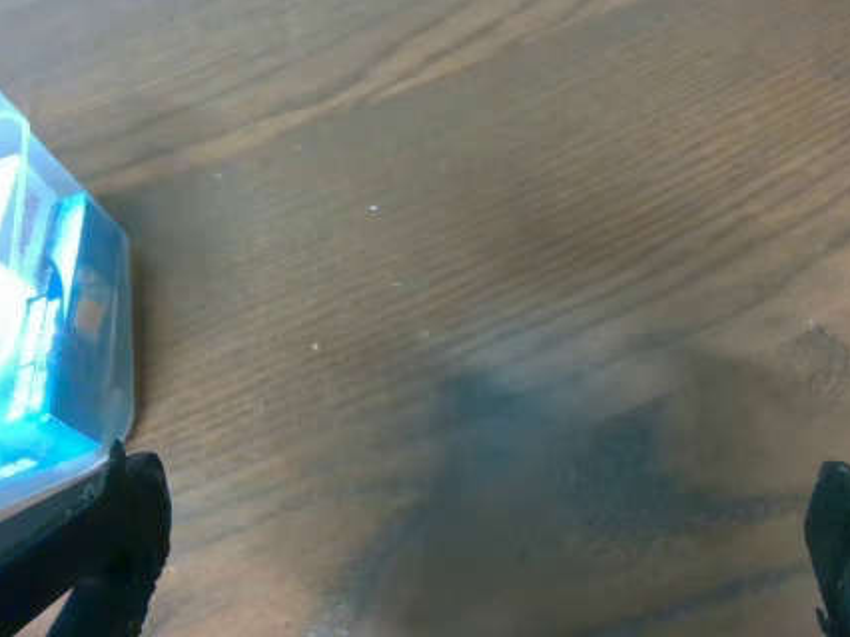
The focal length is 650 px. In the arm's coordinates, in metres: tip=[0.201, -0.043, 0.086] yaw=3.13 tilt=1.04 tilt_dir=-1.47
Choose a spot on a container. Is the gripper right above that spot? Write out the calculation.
Container: pixel (76, 320)
Where the gripper would land: (556, 606)
Error right in the image ≈ -0.157 m
Error up in the image ≈ 0.086 m
Image right, in the arm's axes = (cos(yaw), sin(yaw)) = (cos(3.13), sin(3.13)) = (-1.000, 0.012)
Image up, in the arm's axes = (-sin(yaw), cos(yaw)) = (-0.012, -1.000)
Move = error right × image right + error up × image up = -0.157 × (-1.000, 0.012) + 0.086 × (-0.012, -1.000) = (0.156, -0.088) m
Goal = tip + move = (0.201, -0.043) + (0.156, -0.088) = (0.357, -0.131) m
Distance to move = √(0.156² + (-0.088)²) = 0.179 m
Lined up (within 0.02 m)? 0.179 ≥ 0.02, so no
